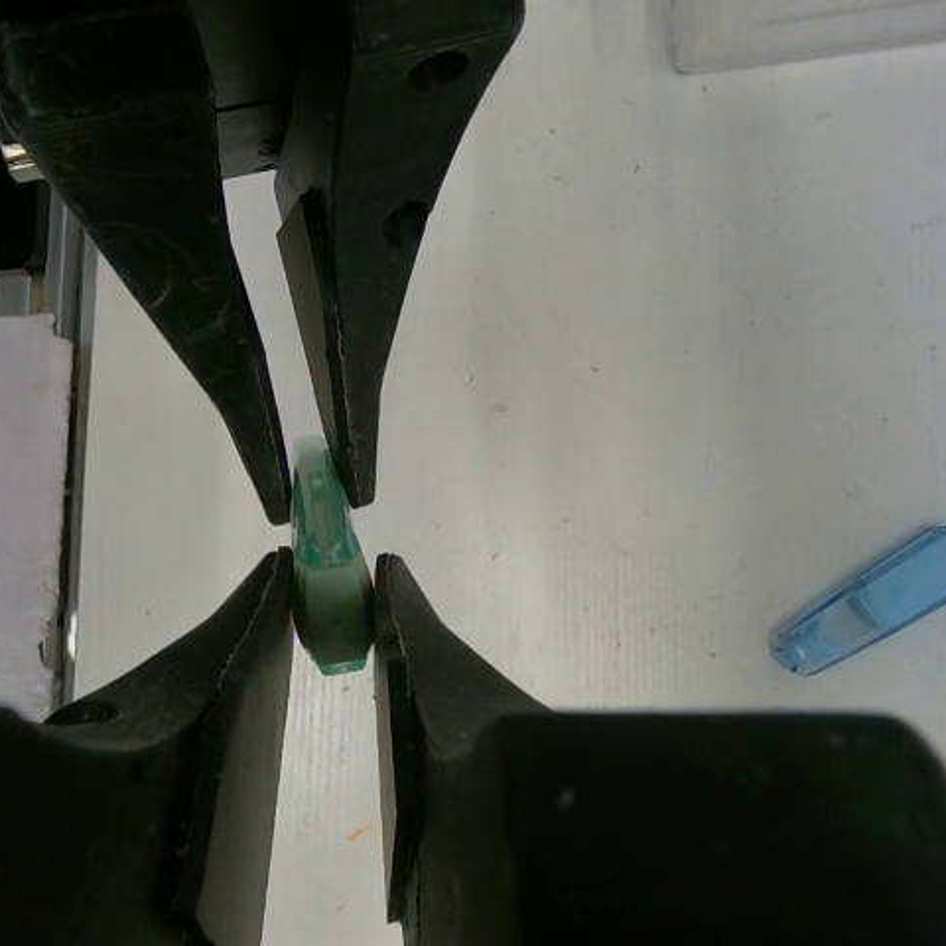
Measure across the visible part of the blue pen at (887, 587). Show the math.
Actual size ≈ 2.5 cm
Edge pixels: (875, 566), (908, 624)
Size in the image = √((908 − 875)² + (624 − 566)²) = 67 px
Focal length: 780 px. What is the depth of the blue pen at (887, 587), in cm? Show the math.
Distance from the camera = focal length × actual size / size in the image = 780 × 2.5 / 67 = 29.1 cm
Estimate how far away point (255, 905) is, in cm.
10.1
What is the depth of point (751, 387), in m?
0.332
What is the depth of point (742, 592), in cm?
32.5
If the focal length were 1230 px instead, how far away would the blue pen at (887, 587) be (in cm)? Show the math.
Distance from the camera = focal length × actual size / size in the image = 1230 × 2.5 / 67 = 45.9 cm
